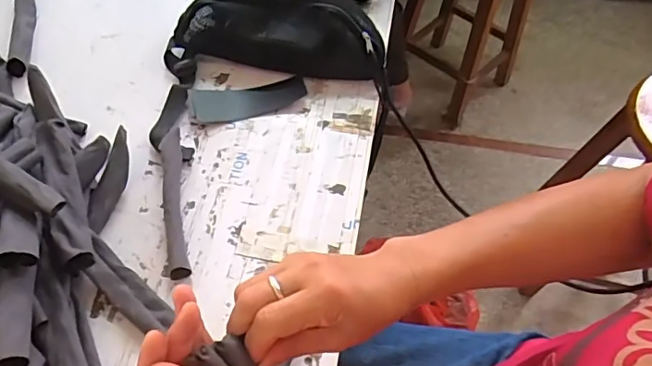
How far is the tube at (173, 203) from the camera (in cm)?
57.7
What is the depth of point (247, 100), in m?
0.675
